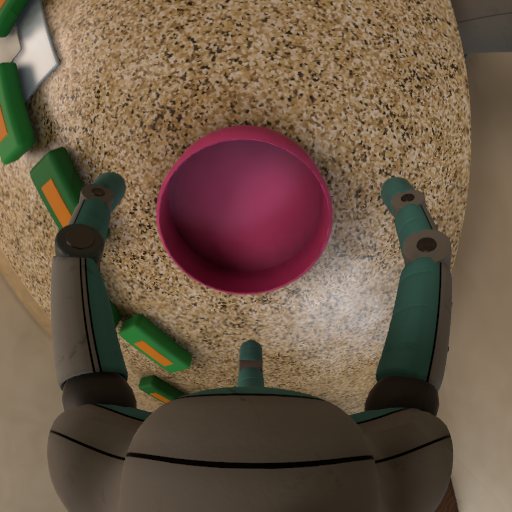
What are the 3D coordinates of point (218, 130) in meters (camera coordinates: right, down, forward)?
(-0.034, -0.114, 0.198)

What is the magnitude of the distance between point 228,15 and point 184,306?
1.176 ft

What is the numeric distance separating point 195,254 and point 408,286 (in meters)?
0.239

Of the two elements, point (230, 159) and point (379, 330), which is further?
point (379, 330)

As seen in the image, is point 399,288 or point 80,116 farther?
point 80,116

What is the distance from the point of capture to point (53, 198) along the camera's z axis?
0.201 m

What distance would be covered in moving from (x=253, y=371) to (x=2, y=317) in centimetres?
238.2

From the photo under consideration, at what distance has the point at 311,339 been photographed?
1.242ft

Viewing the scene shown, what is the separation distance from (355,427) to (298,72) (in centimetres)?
24.7

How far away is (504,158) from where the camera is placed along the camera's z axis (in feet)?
1.605

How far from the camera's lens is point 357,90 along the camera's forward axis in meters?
0.183

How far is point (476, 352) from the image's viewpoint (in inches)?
31.18

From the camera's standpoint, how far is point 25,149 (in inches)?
6.83

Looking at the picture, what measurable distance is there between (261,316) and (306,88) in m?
0.294

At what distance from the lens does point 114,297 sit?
1.071 ft

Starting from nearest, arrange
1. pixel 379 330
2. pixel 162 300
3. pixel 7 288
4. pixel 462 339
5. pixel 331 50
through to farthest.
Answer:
pixel 331 50, pixel 162 300, pixel 379 330, pixel 462 339, pixel 7 288

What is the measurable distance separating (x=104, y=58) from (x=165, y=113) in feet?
0.333

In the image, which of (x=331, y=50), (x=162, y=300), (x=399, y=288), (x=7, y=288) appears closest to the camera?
(x=399, y=288)

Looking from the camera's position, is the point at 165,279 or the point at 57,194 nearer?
the point at 57,194

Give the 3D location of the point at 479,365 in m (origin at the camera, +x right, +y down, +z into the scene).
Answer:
(1.124, 0.551, 0.755)

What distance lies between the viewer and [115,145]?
209 mm

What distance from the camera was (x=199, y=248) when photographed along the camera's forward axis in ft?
0.907

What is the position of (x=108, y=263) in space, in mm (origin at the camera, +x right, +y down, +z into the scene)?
(-204, 10, 292)
